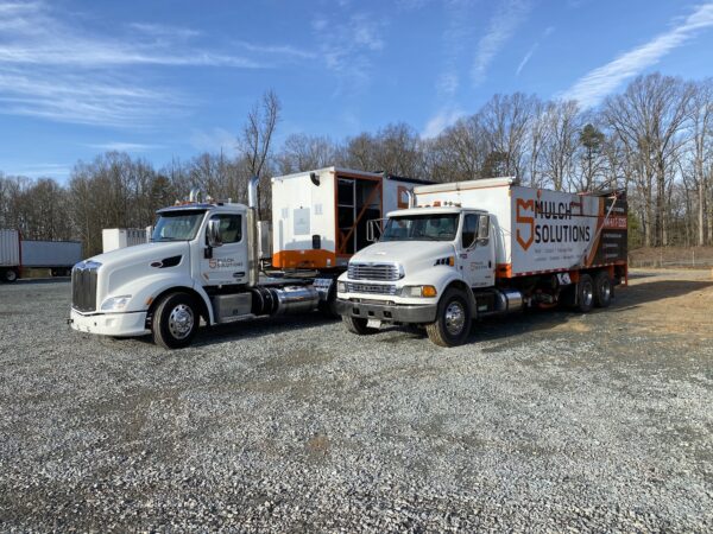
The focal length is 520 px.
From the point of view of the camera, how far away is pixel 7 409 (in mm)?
5883

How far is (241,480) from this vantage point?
4066 millimetres

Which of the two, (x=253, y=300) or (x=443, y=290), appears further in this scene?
(x=253, y=300)

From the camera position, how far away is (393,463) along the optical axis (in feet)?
14.2

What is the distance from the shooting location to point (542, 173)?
2304 inches

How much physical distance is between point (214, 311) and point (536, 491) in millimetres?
7489

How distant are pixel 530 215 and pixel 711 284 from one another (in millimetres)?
14824

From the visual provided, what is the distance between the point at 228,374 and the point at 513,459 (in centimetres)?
435

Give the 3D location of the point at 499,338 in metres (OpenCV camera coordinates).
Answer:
(2.73, 1.37, 9.95)

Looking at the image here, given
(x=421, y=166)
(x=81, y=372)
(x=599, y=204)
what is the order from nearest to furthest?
(x=81, y=372) < (x=599, y=204) < (x=421, y=166)

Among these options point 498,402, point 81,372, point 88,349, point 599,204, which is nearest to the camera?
point 498,402

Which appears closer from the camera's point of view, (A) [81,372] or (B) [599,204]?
(A) [81,372]

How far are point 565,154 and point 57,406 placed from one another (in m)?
60.7

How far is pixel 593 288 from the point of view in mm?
14047

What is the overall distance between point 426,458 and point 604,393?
3.00 m

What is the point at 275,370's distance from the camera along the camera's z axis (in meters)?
7.56

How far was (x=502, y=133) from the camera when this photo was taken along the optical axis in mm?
57906

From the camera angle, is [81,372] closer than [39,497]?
No

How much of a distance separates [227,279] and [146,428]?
17.8 feet

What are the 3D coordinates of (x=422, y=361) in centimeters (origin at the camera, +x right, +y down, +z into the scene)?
(102, 146, 806)

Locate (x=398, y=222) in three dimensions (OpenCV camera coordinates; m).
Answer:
(0.85, -0.89, 10.45)

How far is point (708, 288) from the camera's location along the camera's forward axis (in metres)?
18.9

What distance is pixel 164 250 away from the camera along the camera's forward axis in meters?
9.46
